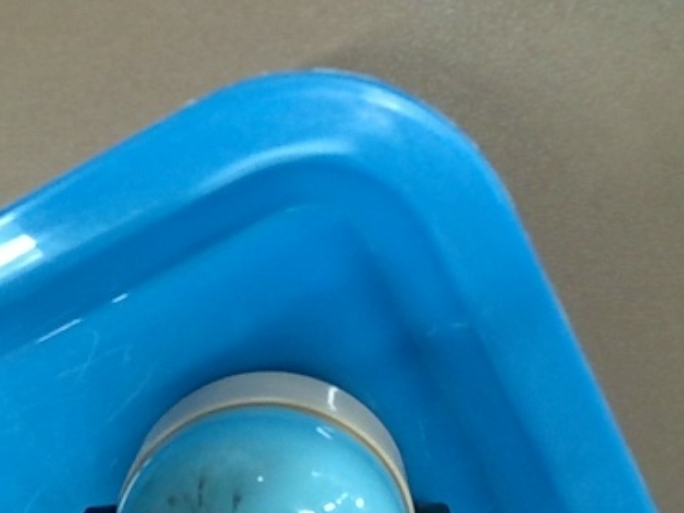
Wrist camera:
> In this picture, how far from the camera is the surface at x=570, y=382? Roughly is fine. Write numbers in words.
one hundred twenty-three millimetres
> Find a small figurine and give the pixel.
not found
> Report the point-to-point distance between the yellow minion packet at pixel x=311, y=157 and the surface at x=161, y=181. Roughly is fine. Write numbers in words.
no yellow minion packet in this image
